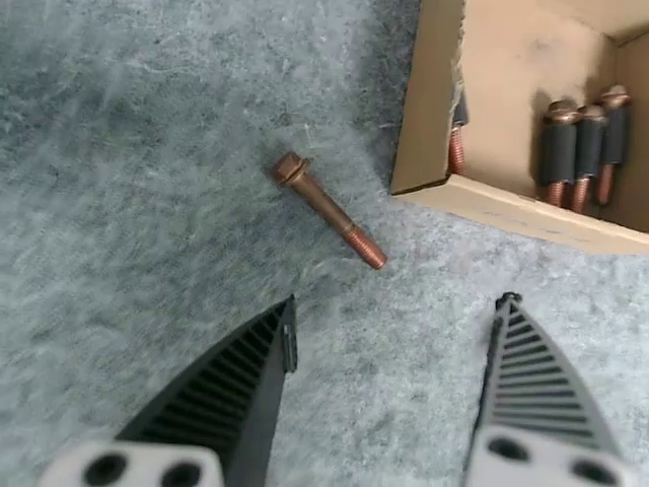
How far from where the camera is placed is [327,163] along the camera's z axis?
0.767 feet

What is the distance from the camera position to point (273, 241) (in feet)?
0.728

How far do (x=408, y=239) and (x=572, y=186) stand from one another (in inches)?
4.47

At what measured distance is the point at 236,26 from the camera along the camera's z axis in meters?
0.221

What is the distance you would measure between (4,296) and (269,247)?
110mm

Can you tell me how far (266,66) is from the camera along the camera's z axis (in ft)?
0.739

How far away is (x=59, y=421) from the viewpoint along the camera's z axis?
7.40 inches

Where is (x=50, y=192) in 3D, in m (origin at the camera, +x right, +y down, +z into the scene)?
(-0.114, -0.021, 0.191)

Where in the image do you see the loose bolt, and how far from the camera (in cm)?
(328, 210), 22.3 cm

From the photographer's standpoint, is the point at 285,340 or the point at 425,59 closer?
the point at 285,340

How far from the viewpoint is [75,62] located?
196 mm

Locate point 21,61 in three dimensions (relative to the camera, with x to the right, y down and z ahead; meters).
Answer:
(-0.126, -0.075, 0.190)

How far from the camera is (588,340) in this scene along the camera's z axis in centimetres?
28.7

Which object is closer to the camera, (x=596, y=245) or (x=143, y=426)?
(x=143, y=426)

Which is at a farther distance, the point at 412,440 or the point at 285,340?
the point at 412,440

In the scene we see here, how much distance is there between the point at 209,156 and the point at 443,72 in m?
0.116

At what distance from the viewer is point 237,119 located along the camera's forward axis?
0.719ft

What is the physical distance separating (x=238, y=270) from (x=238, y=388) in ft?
0.404
